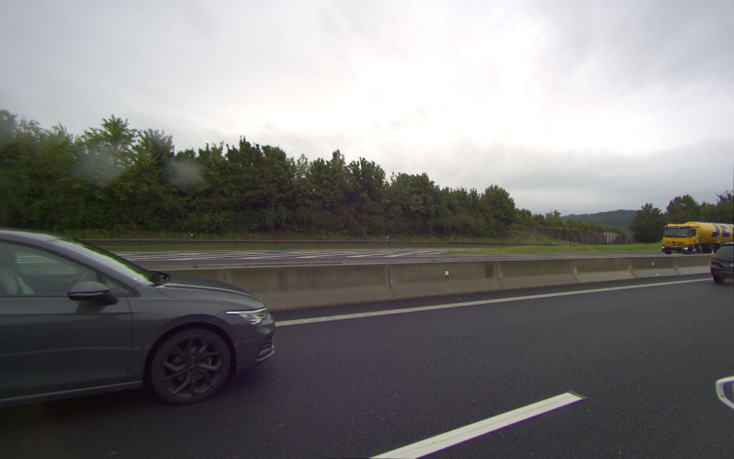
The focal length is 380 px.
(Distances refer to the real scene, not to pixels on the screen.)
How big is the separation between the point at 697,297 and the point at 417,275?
7.08m

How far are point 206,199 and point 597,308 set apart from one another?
3826cm

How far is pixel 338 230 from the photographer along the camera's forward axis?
1939 inches

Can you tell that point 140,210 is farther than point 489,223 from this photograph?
No

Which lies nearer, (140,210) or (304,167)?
(140,210)

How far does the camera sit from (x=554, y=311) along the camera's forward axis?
719 cm

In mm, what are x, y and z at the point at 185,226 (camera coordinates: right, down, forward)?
(-18448, -540, 37692)

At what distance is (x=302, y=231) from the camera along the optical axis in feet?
151

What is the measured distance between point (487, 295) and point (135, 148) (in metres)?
38.2

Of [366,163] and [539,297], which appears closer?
[539,297]

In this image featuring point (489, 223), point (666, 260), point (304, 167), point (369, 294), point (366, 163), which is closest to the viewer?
point (369, 294)

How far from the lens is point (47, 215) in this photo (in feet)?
102

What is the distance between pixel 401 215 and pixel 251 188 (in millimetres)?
24246

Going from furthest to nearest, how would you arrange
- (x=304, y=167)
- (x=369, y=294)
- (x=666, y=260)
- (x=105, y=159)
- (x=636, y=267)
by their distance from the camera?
(x=304, y=167), (x=105, y=159), (x=666, y=260), (x=636, y=267), (x=369, y=294)

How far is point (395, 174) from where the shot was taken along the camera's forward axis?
63164 millimetres

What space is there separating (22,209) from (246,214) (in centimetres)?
1817

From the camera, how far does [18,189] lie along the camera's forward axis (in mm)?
29845

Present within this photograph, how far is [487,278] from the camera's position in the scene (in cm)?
1003

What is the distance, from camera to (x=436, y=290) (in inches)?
352

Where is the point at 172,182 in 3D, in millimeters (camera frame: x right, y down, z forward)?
(-20284, -4884, 38667)

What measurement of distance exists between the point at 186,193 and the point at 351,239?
1852 centimetres

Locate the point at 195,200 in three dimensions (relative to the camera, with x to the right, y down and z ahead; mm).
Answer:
(-17860, -3116, 38446)

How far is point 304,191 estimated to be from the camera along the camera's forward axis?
4728 cm
